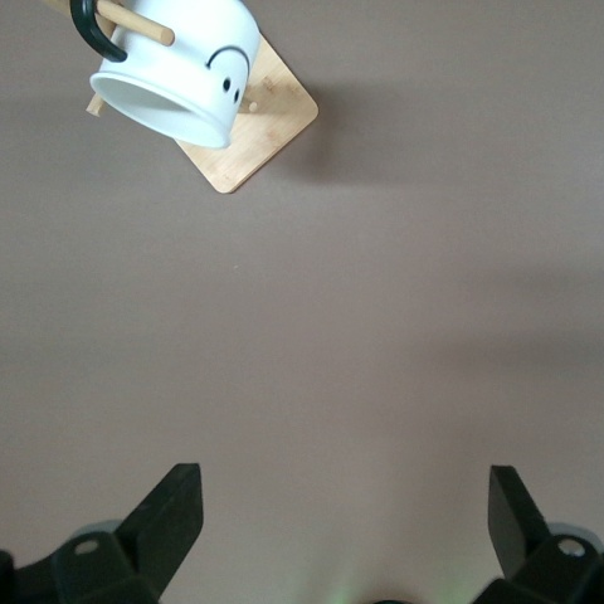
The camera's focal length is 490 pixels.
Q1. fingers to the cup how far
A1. 27.1 cm

